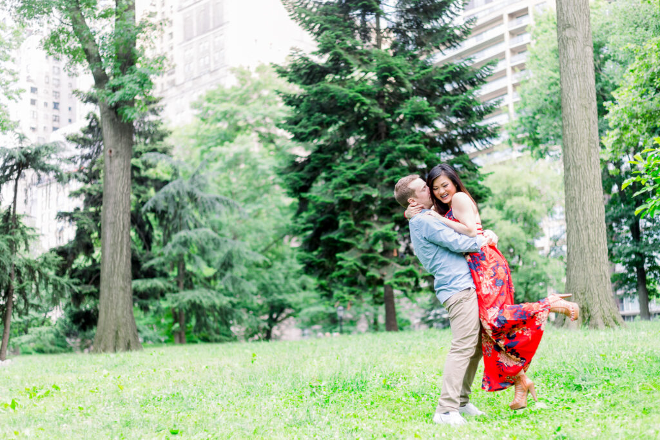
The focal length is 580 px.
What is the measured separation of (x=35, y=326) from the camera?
22.9m

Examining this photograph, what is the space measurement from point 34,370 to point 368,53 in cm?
1293

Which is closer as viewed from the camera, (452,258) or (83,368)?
(452,258)

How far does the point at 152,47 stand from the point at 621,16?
14352mm

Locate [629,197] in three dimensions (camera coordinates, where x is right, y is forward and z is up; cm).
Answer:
(1068, 2052, 80)

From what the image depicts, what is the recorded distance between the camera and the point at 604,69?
19.9 m

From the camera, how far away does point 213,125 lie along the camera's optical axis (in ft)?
103

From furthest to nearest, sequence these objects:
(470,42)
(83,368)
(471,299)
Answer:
(470,42)
(83,368)
(471,299)

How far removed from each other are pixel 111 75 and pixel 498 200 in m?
20.6

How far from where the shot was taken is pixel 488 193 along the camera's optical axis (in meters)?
17.2

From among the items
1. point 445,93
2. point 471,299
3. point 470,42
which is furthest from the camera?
point 470,42

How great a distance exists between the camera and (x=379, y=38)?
1888cm

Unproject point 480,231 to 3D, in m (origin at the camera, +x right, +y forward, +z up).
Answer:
(1.21, 4.62, -0.09)

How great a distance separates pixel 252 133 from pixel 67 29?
15347 mm

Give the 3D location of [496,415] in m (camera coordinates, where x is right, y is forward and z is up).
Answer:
(1.32, 4.55, -1.55)

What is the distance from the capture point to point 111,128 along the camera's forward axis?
1557cm

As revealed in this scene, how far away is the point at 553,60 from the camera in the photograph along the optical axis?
68.3ft

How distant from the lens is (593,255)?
11.1m

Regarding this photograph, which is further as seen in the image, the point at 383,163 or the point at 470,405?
the point at 383,163

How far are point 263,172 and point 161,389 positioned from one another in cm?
2152

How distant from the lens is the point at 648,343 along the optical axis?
7.29m

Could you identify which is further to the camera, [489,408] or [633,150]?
[633,150]

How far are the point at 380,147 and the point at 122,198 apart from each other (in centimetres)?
743
